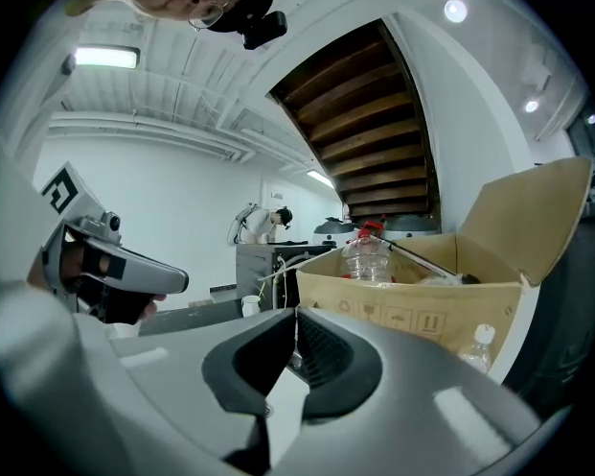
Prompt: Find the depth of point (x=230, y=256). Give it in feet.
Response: 7.6 ft

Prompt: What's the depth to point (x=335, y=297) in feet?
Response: 1.1 ft

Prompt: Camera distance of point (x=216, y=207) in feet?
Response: 7.0 ft

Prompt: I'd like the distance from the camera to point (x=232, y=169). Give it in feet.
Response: 7.5 ft

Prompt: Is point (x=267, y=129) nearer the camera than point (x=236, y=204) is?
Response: yep

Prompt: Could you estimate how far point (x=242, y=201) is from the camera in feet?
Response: 8.1 ft

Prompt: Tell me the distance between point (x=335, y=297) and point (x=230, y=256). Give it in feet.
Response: 7.7 ft

